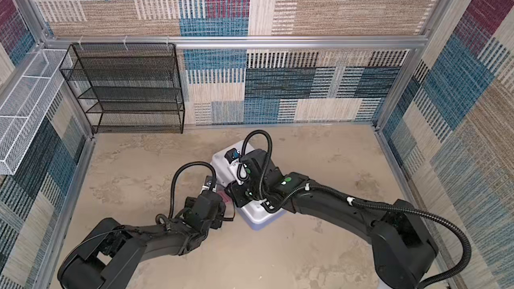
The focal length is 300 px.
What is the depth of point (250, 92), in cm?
115.6
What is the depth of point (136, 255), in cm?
48.2
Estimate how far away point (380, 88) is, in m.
1.150
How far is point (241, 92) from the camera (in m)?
1.156
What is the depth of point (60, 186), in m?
1.059
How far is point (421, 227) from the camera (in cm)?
50.3
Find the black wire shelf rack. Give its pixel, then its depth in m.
(122, 88), 1.126 m
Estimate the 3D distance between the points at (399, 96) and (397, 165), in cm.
26.2
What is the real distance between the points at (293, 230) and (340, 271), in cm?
17.2
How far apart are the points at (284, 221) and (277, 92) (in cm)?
49.9
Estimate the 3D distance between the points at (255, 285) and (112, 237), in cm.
48.4
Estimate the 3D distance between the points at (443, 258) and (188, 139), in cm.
94.3
